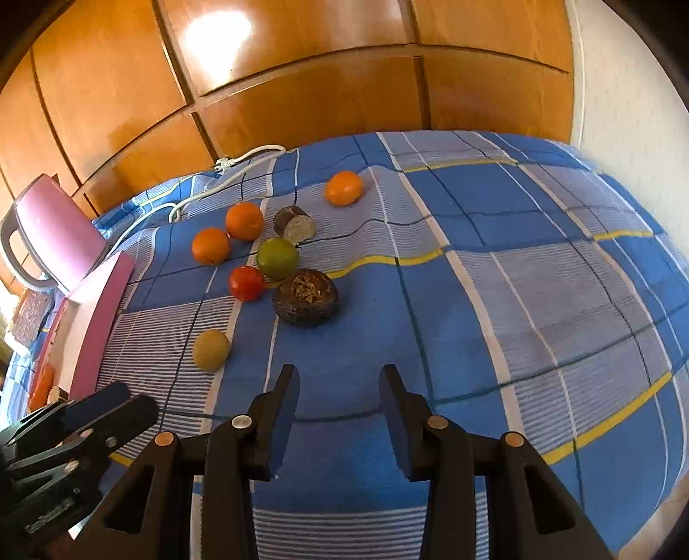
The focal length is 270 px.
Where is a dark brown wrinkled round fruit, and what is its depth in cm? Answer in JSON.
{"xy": [305, 300], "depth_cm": 16.2}
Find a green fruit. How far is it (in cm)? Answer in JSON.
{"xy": [276, 257], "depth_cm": 19.2}
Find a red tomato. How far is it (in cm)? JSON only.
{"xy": [247, 284], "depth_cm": 18.7}
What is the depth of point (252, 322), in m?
0.186
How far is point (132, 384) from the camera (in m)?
0.164
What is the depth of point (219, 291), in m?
0.217
